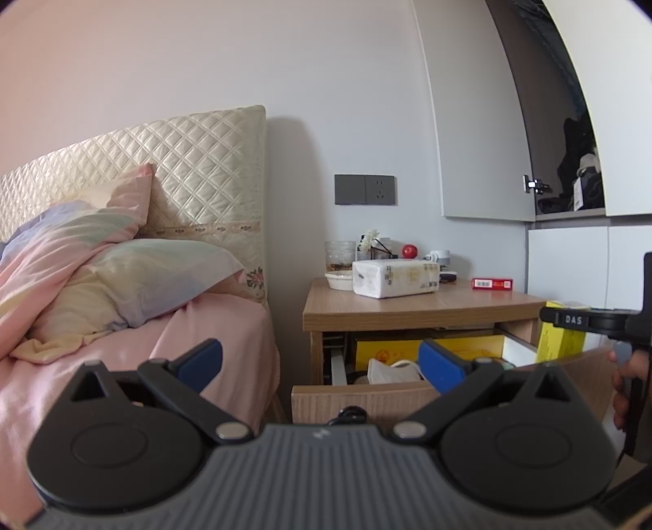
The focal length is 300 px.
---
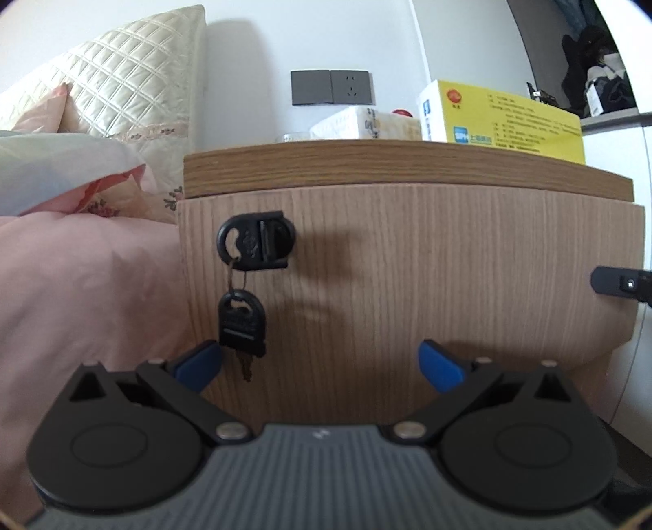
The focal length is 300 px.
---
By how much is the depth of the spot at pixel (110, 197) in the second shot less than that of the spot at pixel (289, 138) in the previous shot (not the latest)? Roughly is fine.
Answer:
0.40m
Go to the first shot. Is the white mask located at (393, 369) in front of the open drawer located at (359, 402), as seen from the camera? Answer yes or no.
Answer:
no
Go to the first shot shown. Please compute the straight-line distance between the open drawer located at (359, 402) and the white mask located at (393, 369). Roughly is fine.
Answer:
0.18m
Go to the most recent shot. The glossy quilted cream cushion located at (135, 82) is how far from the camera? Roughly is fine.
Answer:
0.40m
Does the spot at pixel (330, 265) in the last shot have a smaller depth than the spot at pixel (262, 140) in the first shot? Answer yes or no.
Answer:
yes
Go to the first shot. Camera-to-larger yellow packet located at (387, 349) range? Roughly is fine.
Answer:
0.44m
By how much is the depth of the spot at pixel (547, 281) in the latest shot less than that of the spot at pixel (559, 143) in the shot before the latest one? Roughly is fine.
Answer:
0.63m
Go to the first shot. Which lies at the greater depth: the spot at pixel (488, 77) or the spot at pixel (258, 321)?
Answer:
the spot at pixel (488, 77)
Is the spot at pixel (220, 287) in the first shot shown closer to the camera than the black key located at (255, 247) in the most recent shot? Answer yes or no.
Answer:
no
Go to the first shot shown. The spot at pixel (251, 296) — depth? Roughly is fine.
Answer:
0.72m
